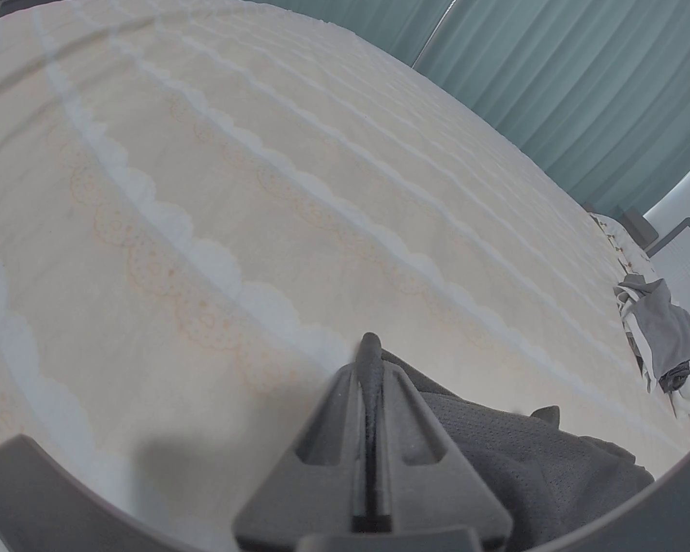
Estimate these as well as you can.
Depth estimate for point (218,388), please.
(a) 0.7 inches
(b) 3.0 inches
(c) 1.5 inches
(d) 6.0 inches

b

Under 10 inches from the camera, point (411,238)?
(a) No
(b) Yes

b

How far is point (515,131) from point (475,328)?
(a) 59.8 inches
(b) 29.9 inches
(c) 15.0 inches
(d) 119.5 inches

a

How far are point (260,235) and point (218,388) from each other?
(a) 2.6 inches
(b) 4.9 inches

a

